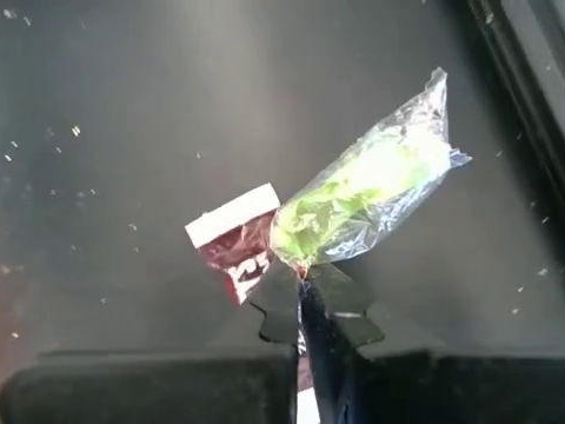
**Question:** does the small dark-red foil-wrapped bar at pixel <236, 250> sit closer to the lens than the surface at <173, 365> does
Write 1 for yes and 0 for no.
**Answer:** 0

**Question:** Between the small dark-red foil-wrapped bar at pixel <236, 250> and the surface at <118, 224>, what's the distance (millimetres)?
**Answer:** 45

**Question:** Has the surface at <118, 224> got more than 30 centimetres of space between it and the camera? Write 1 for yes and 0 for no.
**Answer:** 0

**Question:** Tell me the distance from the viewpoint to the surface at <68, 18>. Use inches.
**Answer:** 5.7

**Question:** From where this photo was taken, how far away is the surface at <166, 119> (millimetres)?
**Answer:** 141

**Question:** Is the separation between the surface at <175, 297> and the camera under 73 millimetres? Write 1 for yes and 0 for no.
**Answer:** 0

